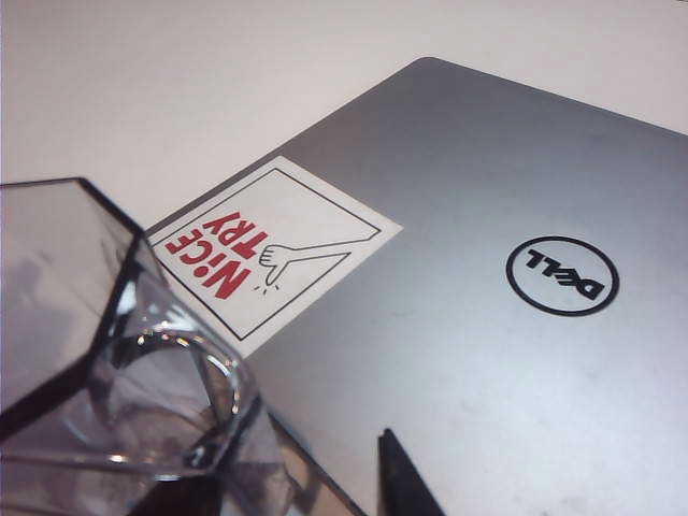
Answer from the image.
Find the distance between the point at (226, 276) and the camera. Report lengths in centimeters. 21.0 cm
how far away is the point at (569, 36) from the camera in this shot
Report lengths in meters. 0.360 m
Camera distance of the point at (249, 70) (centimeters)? 38.3 cm
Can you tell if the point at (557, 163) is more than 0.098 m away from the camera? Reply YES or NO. YES
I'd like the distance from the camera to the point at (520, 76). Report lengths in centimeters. 32.9 cm
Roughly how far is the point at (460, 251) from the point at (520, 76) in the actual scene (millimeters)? 185 mm
